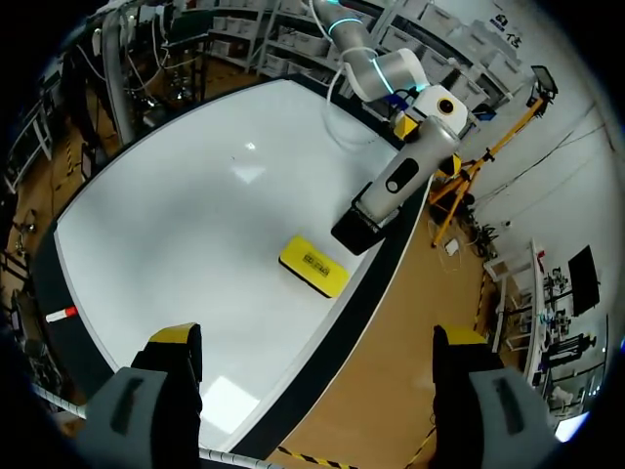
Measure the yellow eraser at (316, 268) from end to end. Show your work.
Physical span: about 11.0 cm
Edge pixels: (286, 246), (342, 288)
Span in the image = sqrt((342 - 286)^2 + (288 - 246)^2) = 70 px
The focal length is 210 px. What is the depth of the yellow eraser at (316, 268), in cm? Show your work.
Distance = focal length * physical span / span in the image = 210 * 11.0 / 70 = 33.0 cm
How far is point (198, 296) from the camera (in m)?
0.261
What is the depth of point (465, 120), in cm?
20.9
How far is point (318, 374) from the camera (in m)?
0.275
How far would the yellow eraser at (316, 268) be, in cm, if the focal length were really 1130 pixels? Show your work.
Distance = focal length * physical span / span in the image = 1130 * 11.0 / 70 = 177.6 cm
